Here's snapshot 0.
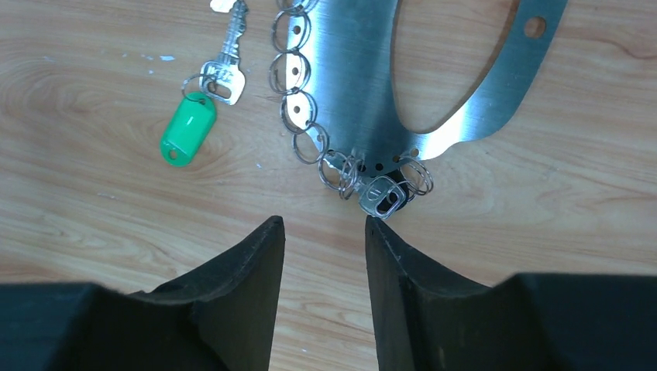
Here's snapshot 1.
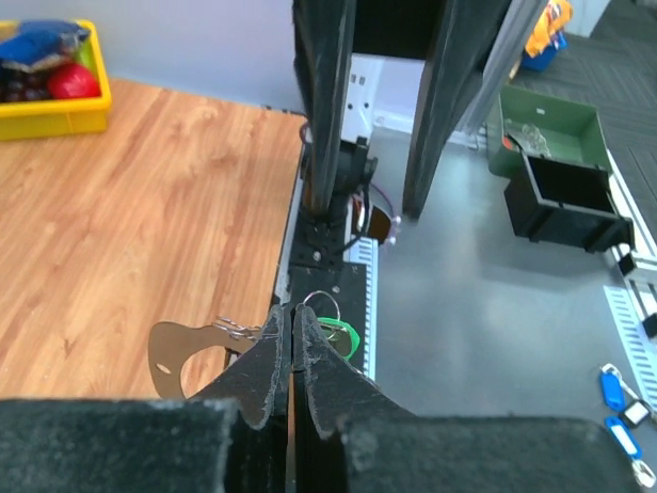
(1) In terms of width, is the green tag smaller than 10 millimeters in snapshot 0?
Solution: no
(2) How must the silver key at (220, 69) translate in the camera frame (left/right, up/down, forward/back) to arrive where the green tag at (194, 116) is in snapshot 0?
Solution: left: 17 millimeters, down: 24 millimeters, forward: 7 millimeters
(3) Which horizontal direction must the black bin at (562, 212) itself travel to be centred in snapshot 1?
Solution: left
